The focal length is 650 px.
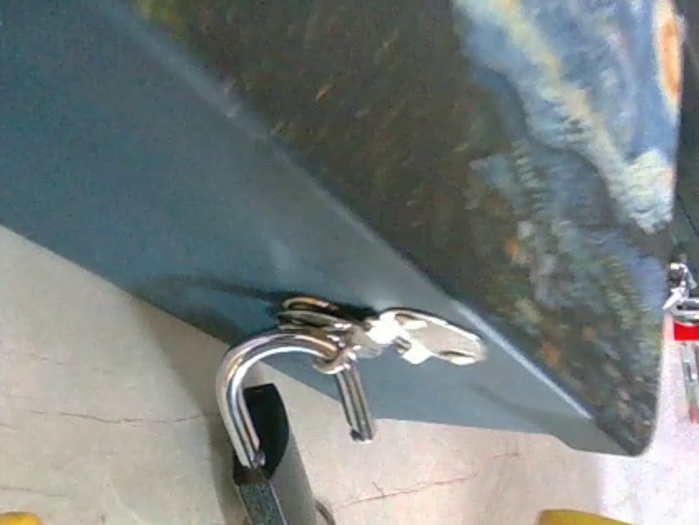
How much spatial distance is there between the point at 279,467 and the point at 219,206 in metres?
0.07

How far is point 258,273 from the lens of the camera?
0.324 ft

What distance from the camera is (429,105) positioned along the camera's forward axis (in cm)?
8.5

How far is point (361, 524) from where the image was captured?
0.19 metres

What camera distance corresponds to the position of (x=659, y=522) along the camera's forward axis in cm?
44.1

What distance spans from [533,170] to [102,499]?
100mm

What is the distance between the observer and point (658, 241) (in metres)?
0.17

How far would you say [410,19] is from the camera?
3.27 inches

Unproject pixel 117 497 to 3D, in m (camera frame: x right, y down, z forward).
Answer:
(-0.047, 0.047, 0.125)

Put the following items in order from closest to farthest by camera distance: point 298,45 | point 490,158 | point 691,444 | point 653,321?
point 298,45 → point 490,158 → point 653,321 → point 691,444

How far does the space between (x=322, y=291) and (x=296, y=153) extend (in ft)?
0.12

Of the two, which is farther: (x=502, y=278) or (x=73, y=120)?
(x=502, y=278)

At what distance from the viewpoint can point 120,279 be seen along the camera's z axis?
0.12 metres

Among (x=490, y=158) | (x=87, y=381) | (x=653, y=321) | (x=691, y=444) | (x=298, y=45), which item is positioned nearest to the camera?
(x=298, y=45)

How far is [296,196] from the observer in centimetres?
7.2

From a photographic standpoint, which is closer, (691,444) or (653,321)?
(653,321)

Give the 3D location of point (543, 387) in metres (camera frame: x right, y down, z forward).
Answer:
(0.033, 0.022, 0.114)

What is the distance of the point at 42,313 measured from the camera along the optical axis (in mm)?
116

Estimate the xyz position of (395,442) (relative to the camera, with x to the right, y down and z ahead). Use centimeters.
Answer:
(1.4, 5.7, 20.5)

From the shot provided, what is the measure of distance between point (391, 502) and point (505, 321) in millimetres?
121

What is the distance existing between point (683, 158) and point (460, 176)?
0.807ft

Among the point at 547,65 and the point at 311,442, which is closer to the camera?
the point at 547,65
